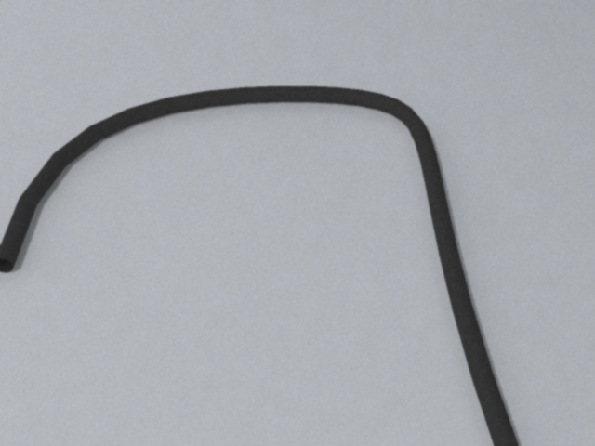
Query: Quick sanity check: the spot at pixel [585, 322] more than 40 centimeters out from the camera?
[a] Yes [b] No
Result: b
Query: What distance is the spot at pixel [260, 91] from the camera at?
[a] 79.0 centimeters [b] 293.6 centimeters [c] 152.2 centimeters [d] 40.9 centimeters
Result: d
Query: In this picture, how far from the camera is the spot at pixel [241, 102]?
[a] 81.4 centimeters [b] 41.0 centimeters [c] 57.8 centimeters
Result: b
